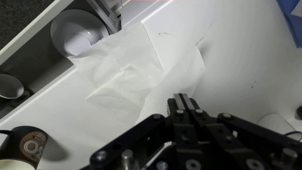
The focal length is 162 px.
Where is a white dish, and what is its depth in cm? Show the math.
Position in the image: (62, 26)
Opposite edges: (53, 44), (96, 16)
Size in pixels = √((96 − 53)² + (44 − 16)²) = 51 px
Actual size ≈ 15.1 cm
Depth = focal length × actual size / size in pixels = 162 × 15.1 / 51 = 48.0 cm
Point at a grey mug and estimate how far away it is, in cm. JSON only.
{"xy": [10, 86], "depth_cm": 51.8}
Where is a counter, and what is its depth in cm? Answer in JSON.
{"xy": [59, 115], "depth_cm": 39.8}
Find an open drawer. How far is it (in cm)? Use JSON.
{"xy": [28, 31], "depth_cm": 33.2}
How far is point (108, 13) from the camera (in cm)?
41.5
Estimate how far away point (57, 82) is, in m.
0.343
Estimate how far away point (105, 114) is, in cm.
41.7
